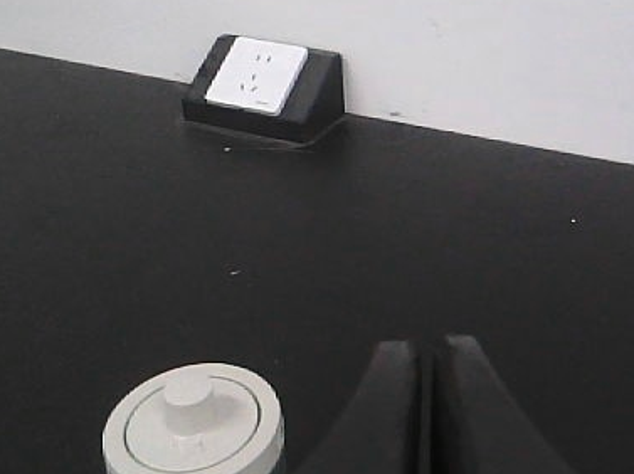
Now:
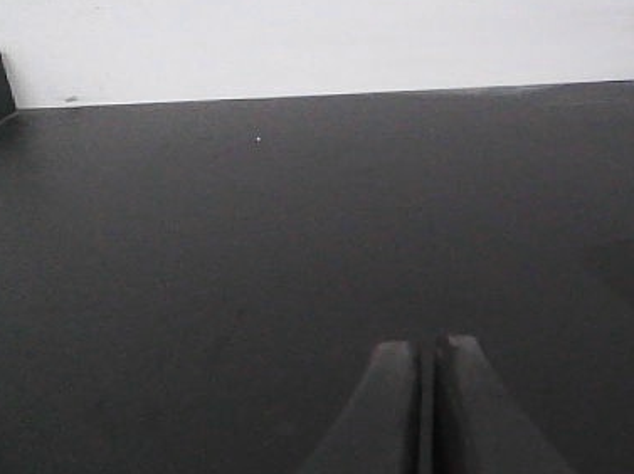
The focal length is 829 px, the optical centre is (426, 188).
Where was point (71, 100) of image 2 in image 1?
[395, 114]
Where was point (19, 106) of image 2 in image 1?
[347, 111]
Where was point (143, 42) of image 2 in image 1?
[476, 76]
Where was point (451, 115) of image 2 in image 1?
out of view
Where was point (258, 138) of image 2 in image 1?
[574, 219]
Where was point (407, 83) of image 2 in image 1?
out of view
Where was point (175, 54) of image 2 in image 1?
[504, 93]
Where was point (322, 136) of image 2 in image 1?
out of view
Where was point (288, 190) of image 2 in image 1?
[603, 312]
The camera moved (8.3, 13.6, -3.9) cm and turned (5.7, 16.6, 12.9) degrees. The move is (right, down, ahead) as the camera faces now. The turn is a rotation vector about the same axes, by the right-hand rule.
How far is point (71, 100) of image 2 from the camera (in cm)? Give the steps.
In image 1: (395, 114)
Lens distortion: small
With the camera's turn undone = (395, 114) rotated by (-5.7, -16.6, -12.9) degrees = (140, 232)
Disparity in y = 232 − 100 = 132 px
Pixels from centre = 232 − 188 = 44 px
Depth = (focal length × move down − pixels from centre × move ahead) ÷ disparity = (829 × 13.6 − 44 × (-3.9)) ÷ 132 = (11274.4 − (-171.6)) ÷ 132 = 11446 ÷ 132 = 86.7 cm
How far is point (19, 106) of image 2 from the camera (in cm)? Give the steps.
In image 1: (347, 111)
Lens distortion: small
With the camera's turn undone = (347, 111) rotated by (-5.7, -16.6, -12.9) degrees = (86, 240)
Disparity in y = 240 − 106 = 134 px
Pixels from centre = 240 − 188 = 52 px
Depth = (focal length × move down − pixels from centre × move ahead) ÷ disparity = (829 × 13.6 − 52 × (-3.9)) ÷ 134 = (11274.4 − (-202.8)) ÷ 134 = 11477.2 ÷ 134 = 85.7 cm
